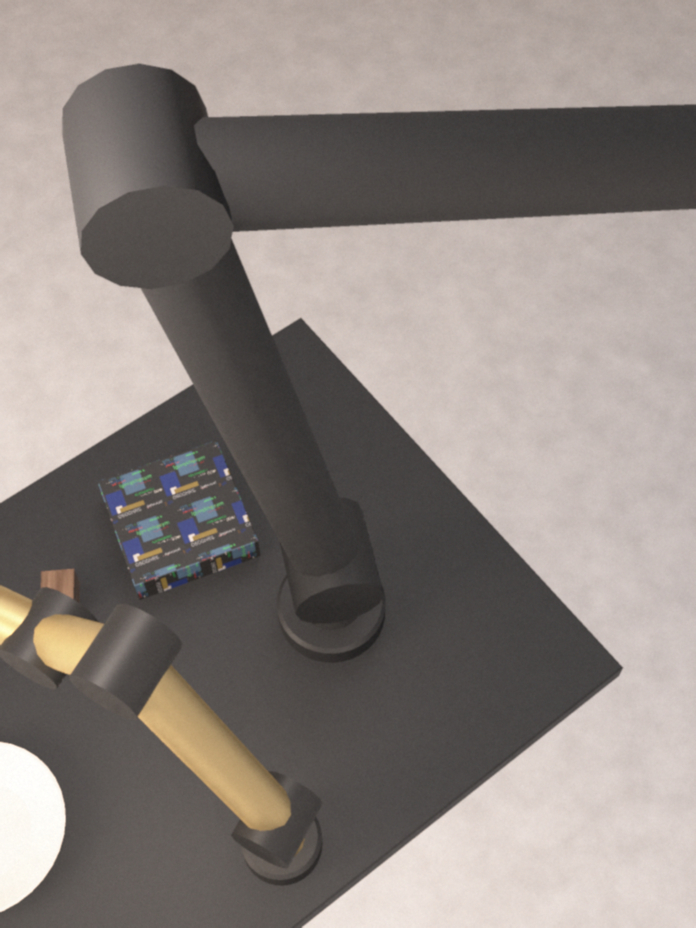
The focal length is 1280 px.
From this vantage point, how far off is the box @ column 178, row 519?
[A] 1.40m
[B] 0.71m
Answer: A
From this vantage point, how far off is the point at column 416, row 568?
[A] 1.41m
[B] 0.88m
Answer: A
From this vantage point, how far off is the point at column 574, row 507?
[A] 2.38m
[B] 0.51m
[C] 1.10m
Answer: A
